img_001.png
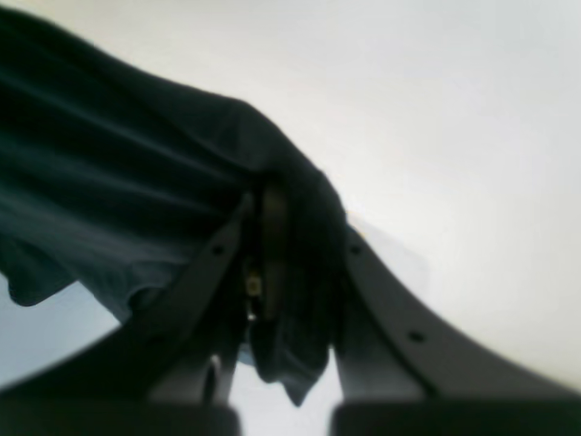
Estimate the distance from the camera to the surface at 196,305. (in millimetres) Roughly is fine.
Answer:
68 millimeters
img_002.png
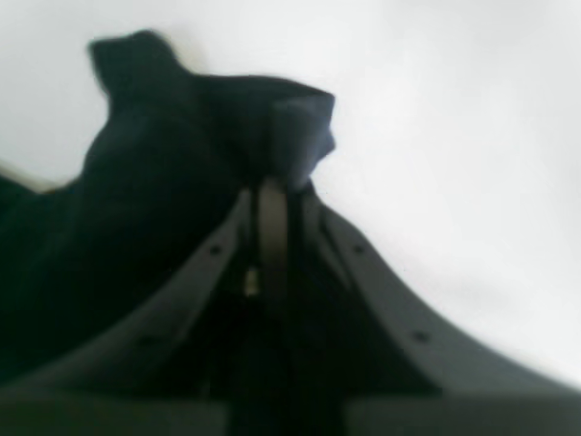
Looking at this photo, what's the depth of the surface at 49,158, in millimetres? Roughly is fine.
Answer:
160 millimeters
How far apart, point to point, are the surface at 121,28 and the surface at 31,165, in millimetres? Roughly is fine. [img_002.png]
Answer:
80 millimeters
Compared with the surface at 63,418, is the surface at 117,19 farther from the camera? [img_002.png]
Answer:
yes
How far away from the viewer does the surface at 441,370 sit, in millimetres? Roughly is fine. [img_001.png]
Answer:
51 millimeters
